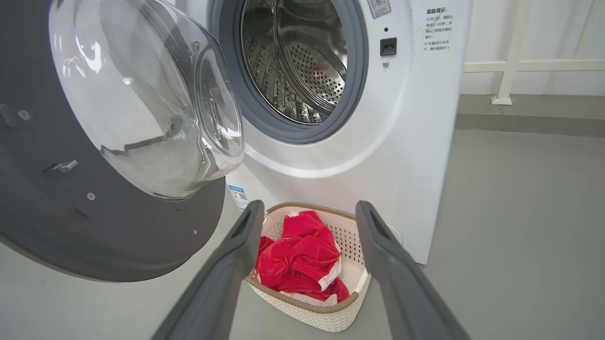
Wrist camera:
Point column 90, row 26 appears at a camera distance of 20.3 cm.
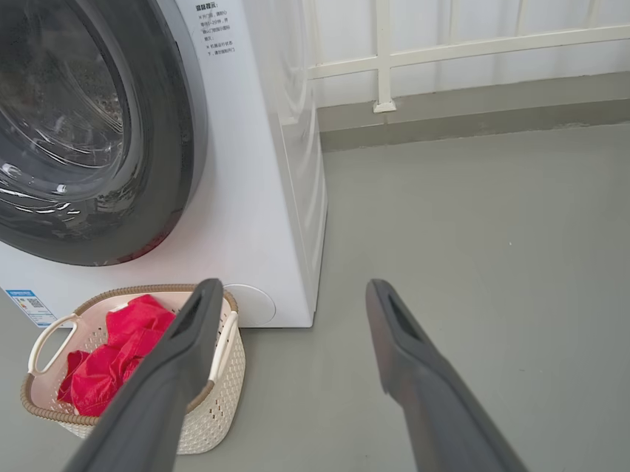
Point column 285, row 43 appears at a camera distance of 49.4 cm.
